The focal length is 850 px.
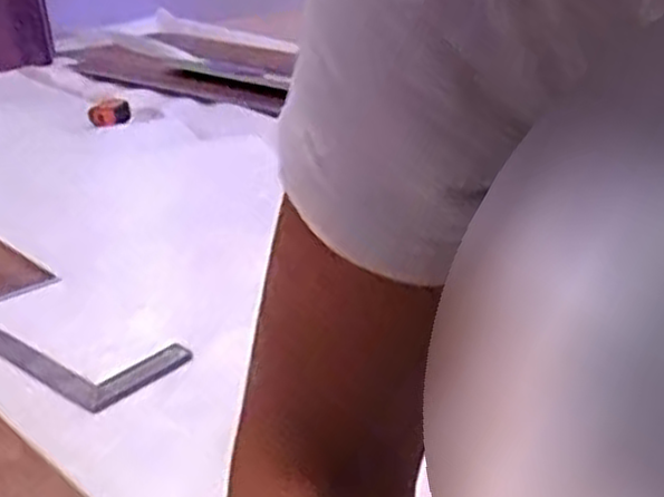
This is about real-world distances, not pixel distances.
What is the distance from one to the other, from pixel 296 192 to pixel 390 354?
0.316 ft

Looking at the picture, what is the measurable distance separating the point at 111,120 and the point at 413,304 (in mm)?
1234

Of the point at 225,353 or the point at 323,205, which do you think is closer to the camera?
the point at 323,205

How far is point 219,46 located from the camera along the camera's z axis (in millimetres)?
2387

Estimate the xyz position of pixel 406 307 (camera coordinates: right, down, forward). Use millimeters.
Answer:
(31, 25, 358)

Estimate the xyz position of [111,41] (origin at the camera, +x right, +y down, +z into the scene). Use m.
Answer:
(-0.550, -0.516, 2.090)

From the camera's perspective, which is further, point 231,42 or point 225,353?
point 231,42

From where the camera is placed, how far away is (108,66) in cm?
204.1

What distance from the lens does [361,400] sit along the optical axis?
350mm

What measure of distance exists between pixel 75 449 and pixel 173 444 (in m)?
0.084

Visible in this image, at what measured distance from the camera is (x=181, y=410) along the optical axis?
2.568 ft

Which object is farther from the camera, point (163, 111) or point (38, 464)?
point (163, 111)

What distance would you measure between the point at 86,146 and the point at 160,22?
95.3 cm

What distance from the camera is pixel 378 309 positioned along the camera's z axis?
13.91 inches

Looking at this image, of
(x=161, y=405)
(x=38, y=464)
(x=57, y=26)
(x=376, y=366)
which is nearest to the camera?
(x=376, y=366)

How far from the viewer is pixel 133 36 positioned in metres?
2.151

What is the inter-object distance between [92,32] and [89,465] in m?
1.552

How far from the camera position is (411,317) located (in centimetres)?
35.9

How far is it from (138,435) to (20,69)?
1.274 meters

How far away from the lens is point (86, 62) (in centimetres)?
198.1

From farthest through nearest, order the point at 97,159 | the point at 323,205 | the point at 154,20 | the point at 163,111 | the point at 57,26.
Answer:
1. the point at 154,20
2. the point at 57,26
3. the point at 163,111
4. the point at 97,159
5. the point at 323,205

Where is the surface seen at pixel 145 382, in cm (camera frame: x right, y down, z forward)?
(-18.0, 13.0, 81.4)

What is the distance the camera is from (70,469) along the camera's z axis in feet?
2.322
